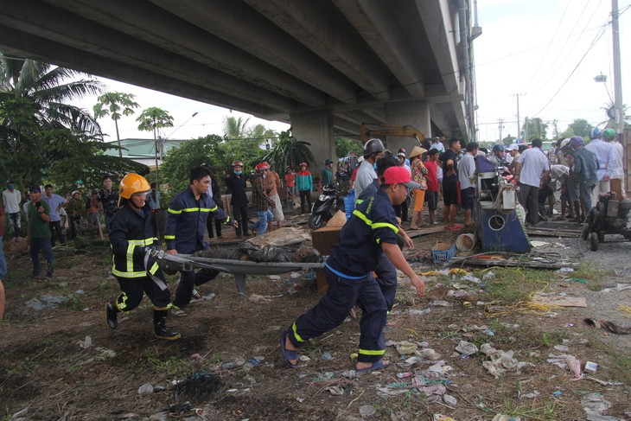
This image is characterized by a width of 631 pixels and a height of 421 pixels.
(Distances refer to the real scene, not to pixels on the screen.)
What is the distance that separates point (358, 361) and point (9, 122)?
1526 centimetres

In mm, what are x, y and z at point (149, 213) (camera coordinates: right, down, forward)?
(-1609, 25, 4344)

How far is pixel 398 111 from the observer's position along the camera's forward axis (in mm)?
19125

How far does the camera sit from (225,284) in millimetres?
6426

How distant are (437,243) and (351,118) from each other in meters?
21.6

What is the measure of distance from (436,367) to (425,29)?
9.69m

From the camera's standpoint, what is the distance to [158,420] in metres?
2.98

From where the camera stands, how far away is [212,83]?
1408cm

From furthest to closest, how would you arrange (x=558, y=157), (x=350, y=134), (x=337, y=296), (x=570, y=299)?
(x=350, y=134) > (x=558, y=157) > (x=570, y=299) > (x=337, y=296)

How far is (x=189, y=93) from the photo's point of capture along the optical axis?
15.3 m

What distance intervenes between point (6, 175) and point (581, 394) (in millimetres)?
11837

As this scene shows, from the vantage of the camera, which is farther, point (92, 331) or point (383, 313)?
point (92, 331)

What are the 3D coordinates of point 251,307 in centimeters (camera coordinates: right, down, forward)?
(-76, 116, 534)

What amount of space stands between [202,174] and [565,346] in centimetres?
370

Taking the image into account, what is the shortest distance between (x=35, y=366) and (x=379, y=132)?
15.0 meters

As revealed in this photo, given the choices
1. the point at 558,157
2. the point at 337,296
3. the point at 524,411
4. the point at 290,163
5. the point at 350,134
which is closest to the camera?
the point at 524,411

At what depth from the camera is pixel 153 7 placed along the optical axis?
9.14 metres

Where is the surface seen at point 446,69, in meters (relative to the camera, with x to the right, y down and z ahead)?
(4.36, -4.69, 14.88)

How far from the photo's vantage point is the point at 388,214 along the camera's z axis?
10.8ft

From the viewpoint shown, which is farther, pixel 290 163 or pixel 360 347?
pixel 290 163

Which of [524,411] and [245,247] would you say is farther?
[245,247]

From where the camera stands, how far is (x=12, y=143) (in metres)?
13.8

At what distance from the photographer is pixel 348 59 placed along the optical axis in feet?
42.0
